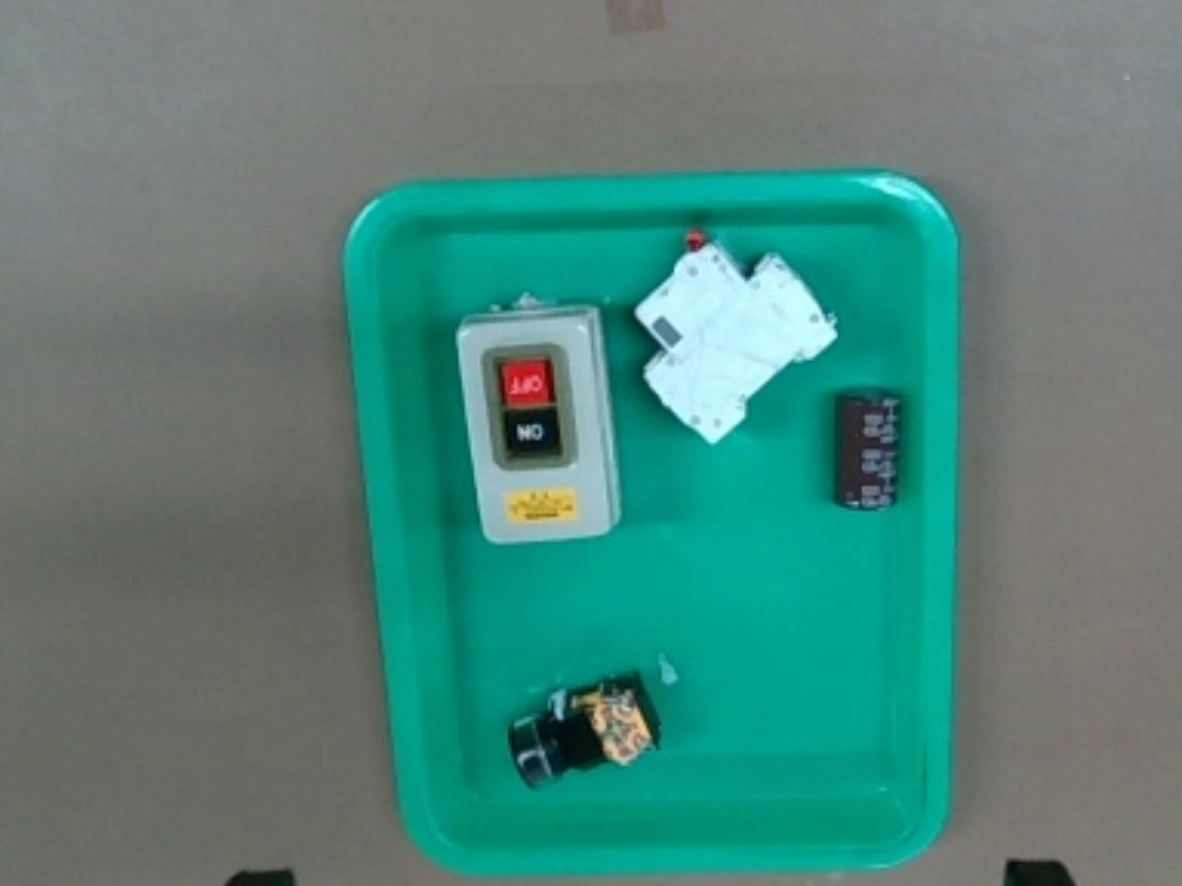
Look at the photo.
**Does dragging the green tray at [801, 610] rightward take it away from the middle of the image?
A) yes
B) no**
A)

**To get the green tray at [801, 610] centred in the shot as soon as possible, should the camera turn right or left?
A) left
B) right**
B)

